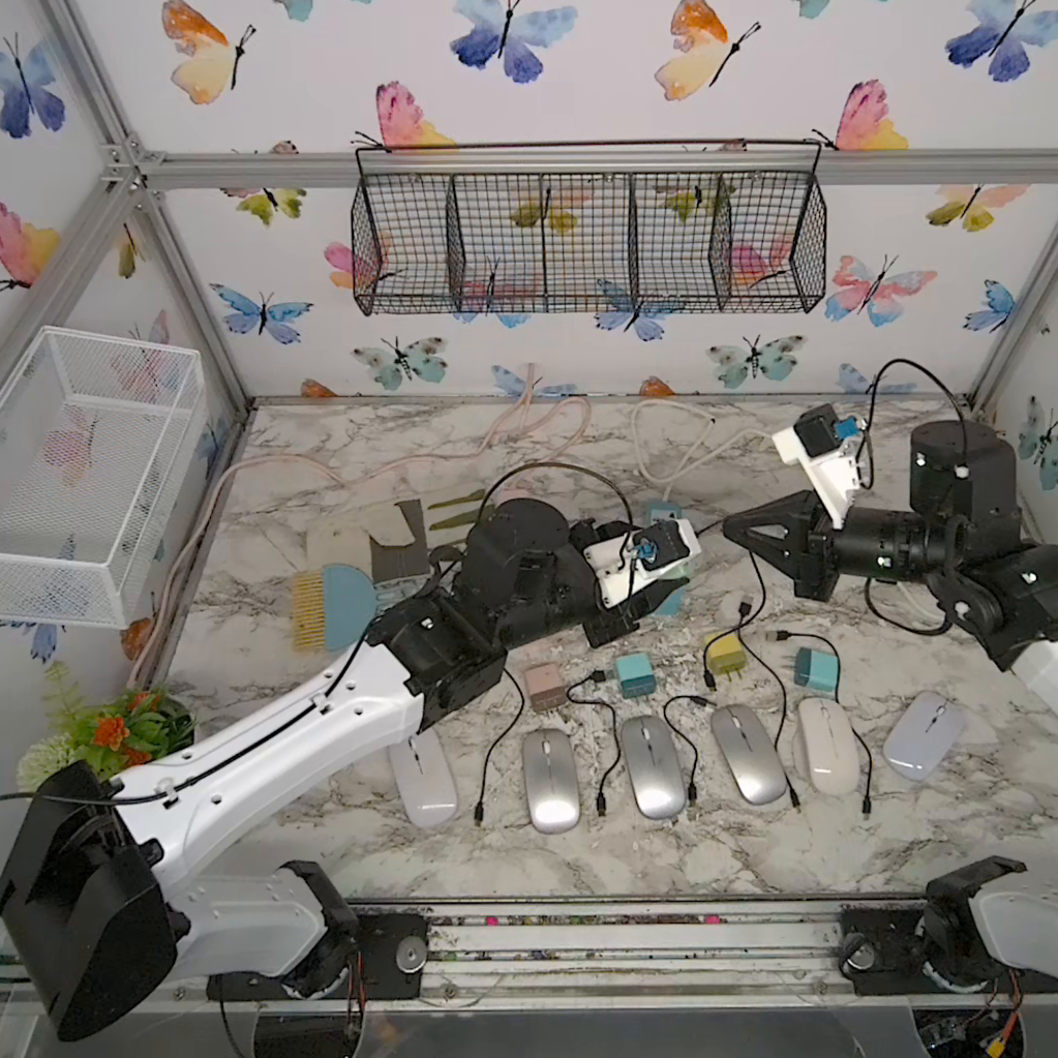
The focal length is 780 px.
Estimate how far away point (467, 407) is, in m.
1.242
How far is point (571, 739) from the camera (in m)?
0.891
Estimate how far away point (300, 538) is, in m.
1.069
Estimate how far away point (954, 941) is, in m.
0.662
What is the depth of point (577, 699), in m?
0.923
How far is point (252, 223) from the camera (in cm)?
102.7
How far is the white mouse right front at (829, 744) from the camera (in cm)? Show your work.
Real size ≈ 10.8 cm
Edges: (829, 695), (829, 794)
Size in the image = 794 - 695 = 99 px
Depth = focal length * real size / size in the image = 780 * 10.8 / 99 = 85.1 cm
